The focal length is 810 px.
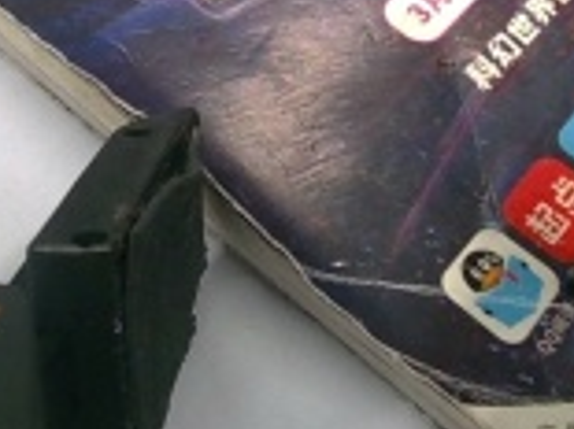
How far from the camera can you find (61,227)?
0.234 feet

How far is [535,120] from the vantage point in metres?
0.11

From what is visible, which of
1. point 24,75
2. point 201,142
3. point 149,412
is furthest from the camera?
point 24,75

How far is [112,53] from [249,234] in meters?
0.03

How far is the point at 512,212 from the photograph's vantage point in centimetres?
10.6

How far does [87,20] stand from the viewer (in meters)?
0.12

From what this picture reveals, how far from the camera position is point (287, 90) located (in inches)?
4.19

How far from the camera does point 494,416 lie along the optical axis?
102mm

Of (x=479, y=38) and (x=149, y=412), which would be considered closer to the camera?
(x=149, y=412)

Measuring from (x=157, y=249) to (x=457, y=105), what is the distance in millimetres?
52

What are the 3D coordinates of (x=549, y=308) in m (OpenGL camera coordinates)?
(0.033, -0.012, -0.100)

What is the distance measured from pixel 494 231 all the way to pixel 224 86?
40 mm

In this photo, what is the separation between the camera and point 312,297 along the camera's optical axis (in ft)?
0.35

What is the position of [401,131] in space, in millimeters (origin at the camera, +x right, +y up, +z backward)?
(15, 11, -106)

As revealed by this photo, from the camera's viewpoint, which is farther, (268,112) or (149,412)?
(268,112)

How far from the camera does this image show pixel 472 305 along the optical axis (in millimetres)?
107

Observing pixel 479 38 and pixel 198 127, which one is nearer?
pixel 198 127

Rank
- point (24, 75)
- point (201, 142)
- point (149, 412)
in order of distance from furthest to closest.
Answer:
point (24, 75), point (201, 142), point (149, 412)

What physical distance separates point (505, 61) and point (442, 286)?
36 mm

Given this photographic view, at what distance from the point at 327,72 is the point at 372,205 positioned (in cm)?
2.0

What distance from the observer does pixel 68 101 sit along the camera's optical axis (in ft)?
0.40

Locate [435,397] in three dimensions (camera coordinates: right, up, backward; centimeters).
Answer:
(1.9, -2.3, -10.4)

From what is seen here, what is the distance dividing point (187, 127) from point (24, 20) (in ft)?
0.15
